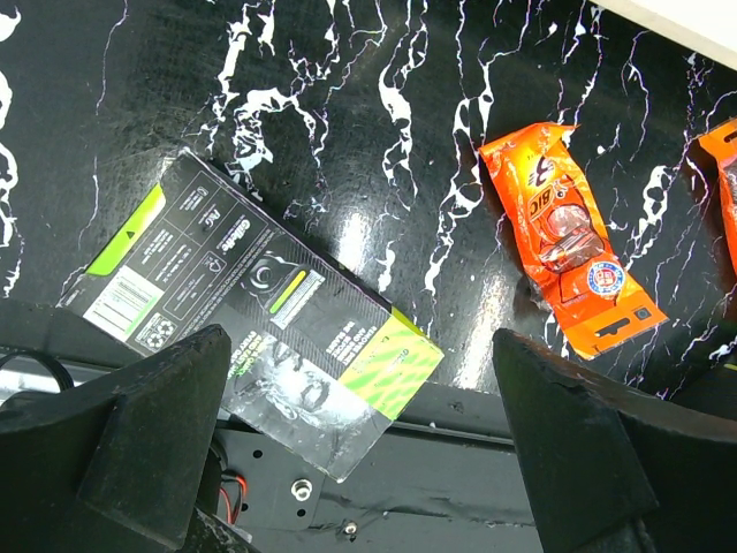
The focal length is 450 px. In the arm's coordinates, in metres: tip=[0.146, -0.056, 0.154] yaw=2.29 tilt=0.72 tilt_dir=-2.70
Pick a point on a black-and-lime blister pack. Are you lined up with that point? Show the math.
Black-and-lime blister pack: pixel (328, 363)
Where the gripper would land if lowered vertically: (324, 284)
Offset right in the picture ≈ 0.002 m
Offset up in the picture ≈ -0.045 m
Picture right, in the arm's axes = (cos(yaw), sin(yaw)) = (cos(2.29), sin(2.29)) = (-0.659, 0.752)
Picture up, in the arm's axes = (-sin(yaw), cos(yaw)) = (-0.752, -0.659)
Move = offset right × picture right + offset up × picture up = 0.002 × (-0.659, 0.752) + (-0.045) × (-0.752, -0.659) = (0.033, 0.031) m
Goal = tip + move = (0.146, -0.056) + (0.033, 0.031) = (0.179, -0.025) m
Distance to move = √(0.033² + 0.031²) = 0.045 m
Lined up (within 0.02 m)? 0.045 ≥ 0.02, so no
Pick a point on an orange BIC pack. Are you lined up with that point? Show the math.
Orange BIC pack: pixel (602, 308)
Where the gripper would land if lowered vertically: (324, 284)
Offset right in the picture ≈ 0.199 m
Offset up in the picture ≈ -0.028 m
Picture right, in the arm's axes = (cos(yaw), sin(yaw)) = (cos(2.29), sin(2.29)) = (-0.659, 0.752)
Picture up, in the arm's axes = (-sin(yaw), cos(yaw)) = (-0.752, -0.659)
Move = offset right × picture right + offset up × picture up = 0.199 × (-0.659, 0.752) + (-0.028) × (-0.752, -0.659) = (-0.110, 0.168) m
Goal = tip + move = (0.146, -0.056) + (-0.110, 0.168) = (0.036, 0.112) m
Distance to move = √((-0.110)² + 0.168²) = 0.201 m
Lined up (within 0.02 m)? 0.201 ≥ 0.02, so no
